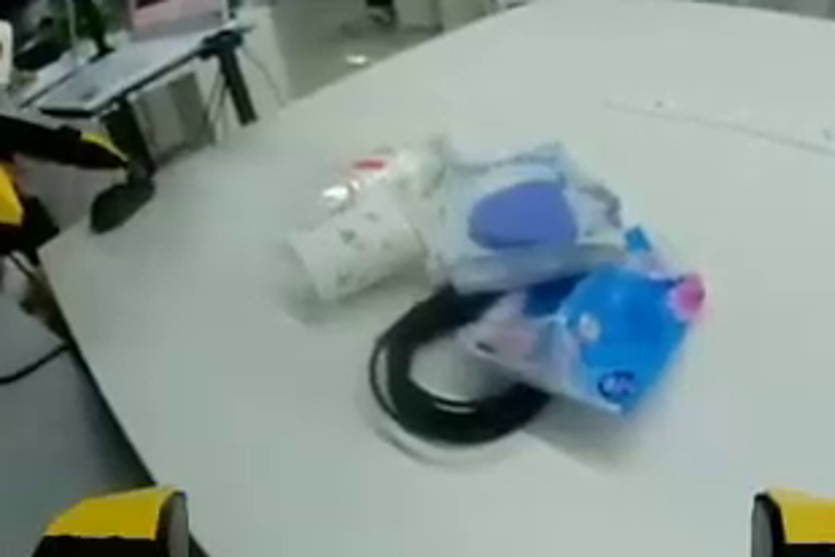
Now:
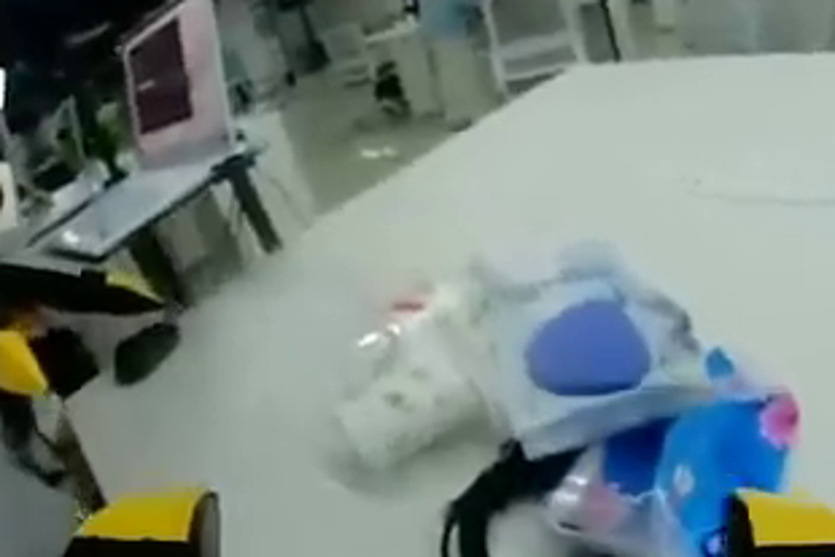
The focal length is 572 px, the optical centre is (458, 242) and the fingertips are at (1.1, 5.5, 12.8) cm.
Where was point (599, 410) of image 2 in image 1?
[524, 258]
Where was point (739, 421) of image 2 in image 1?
[650, 292]
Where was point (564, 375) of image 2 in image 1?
[499, 233]
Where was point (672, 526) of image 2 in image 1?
[572, 357]
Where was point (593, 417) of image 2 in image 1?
[518, 264]
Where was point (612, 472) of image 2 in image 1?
[529, 311]
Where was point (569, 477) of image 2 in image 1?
[491, 313]
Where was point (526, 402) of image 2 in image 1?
[463, 253]
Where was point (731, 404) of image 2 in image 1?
[645, 280]
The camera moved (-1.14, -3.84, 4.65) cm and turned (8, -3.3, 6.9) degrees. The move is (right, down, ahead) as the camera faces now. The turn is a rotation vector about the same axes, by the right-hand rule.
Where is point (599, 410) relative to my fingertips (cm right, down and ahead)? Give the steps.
In image 1: (524, 258)
Lens distortion: too large to triangulate
Depth by eye ≈ 26.8 cm
Right of the camera ≈ 7.0 cm
Down from the camera ≈ 8.3 cm
From the fingertips = (right, down, depth) - fingertips = (7.0, 8.3, 26.8) - (1.1, 5.5, 12.8) = (5.9, 2.8, 14.0) cm
Between the fingers? no
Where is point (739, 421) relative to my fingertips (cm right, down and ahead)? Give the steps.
In image 1: (650, 292)
Lens distortion: too large to triangulate
Depth by eye ≈ 27.3 cm
Right of the camera ≈ 15.3 cm
Down from the camera ≈ 9.8 cm
From the fingertips = (right, down, depth) - fingertips = (15.3, 9.8, 27.3) - (1.1, 5.5, 12.8) = (14.2, 4.3, 14.5) cm
Between the fingers? no
